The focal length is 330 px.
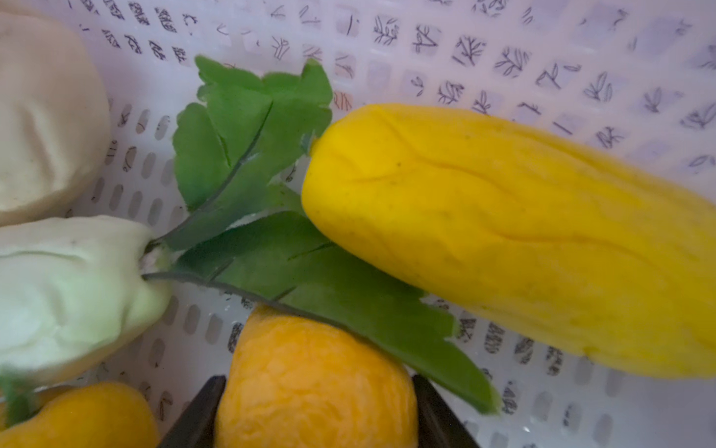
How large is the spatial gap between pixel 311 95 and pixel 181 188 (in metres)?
0.058

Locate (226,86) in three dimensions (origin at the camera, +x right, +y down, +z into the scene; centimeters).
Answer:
(-4.8, -4.7, 11.2)

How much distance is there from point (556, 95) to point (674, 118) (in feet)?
0.082

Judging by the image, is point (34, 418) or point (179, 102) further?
point (179, 102)

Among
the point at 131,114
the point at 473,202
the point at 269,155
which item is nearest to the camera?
the point at 473,202

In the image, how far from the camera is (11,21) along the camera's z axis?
79mm

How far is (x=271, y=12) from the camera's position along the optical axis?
0.089 meters

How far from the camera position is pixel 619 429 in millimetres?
122

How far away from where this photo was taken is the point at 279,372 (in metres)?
0.074

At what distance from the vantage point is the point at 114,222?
97mm

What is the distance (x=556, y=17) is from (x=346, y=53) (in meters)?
0.050

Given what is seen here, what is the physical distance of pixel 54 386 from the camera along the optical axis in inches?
3.52

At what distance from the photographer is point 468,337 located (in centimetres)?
12.4

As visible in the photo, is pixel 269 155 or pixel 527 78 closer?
pixel 527 78

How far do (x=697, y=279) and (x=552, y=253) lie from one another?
1.16 inches

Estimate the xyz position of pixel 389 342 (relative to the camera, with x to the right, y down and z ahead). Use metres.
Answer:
(0.007, 0.029, 0.089)

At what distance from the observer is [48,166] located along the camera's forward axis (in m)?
0.092

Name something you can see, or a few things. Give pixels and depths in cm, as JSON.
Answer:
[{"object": "orange fruit", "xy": [310, 431], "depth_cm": 6.9}]
